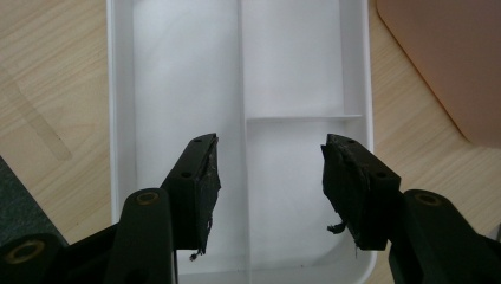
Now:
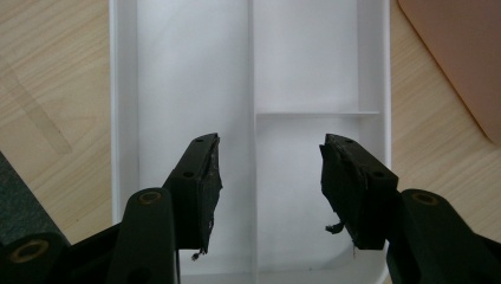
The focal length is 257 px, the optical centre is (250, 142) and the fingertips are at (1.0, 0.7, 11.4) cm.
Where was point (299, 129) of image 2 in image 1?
[289, 132]
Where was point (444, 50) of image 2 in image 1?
[421, 56]
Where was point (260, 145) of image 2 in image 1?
[251, 148]
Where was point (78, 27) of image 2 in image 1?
[77, 40]
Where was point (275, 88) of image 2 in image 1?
[265, 94]
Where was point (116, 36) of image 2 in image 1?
[114, 47]
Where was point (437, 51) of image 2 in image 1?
[415, 57]
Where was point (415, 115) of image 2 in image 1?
[397, 117]
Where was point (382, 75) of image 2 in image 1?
[363, 80]
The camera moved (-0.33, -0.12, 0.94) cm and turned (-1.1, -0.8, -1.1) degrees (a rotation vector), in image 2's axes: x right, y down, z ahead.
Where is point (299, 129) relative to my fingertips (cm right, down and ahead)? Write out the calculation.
Same point in image 1: (289, 132)
Lens distortion: small
Without the rotation = (289, 132) rotated by (1.1, 0.8, 1.1) degrees = (293, 128)
Shift in x = 293 - 299 = -6 px, too small to triangulate
Estimated depth ≈ 17.4 cm
Right of the camera = (x - centre x) * depth / focal length = (299 - 250) * 17.4 / 257 = 3.3 cm
Down from the camera = (y - centre y) * depth / focal length = (129 - 142) * 17.4 / 257 = -0.9 cm
Offset = (right, down, depth) - fingertips = (3.3, -0.9, 17.4) - (1.0, 0.7, 11.4) = (2.3, -1.6, 6.0) cm
Between the fingers? no
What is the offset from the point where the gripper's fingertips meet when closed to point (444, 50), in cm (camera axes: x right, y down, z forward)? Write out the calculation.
Same point in image 1: (421, 56)
Lens distortion: small
Without the rotation = (421, 56) rotated by (1.1, 0.8, 1.1) degrees = (429, 53)
Shift in x = 429 - 444 = -15 px
Pixels from centre = 429 - 250 = 179 px
Depth = (focal length * move right - pixels from centre * move ahead) / shift = (257 * (-0.33) - 179 * 0.94) / (-15) = (-84.81 - 168.26) / (-15) = -253.07 / (-15) = 16.9 cm
Right of the camera ≈ 12.9 cm
Down from the camera ≈ -6.1 cm
Offset = (right, down, depth) - fingertips = (12.9, -6.1, 16.9) - (1.0, 0.7, 11.4) = (11.9, -6.8, 5.5) cm
Between the fingers? no
